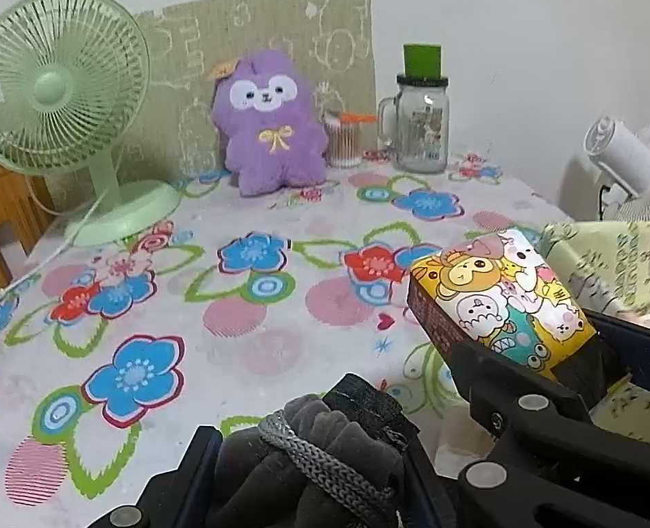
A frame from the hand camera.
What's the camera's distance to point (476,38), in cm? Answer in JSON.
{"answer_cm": 64.7}
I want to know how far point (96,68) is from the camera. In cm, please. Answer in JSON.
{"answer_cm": 36.4}
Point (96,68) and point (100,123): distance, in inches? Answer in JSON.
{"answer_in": 2.5}
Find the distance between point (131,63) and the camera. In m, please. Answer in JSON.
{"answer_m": 0.389}
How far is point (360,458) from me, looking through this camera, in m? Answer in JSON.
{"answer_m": 0.088}
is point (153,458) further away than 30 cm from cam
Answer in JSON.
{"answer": false}
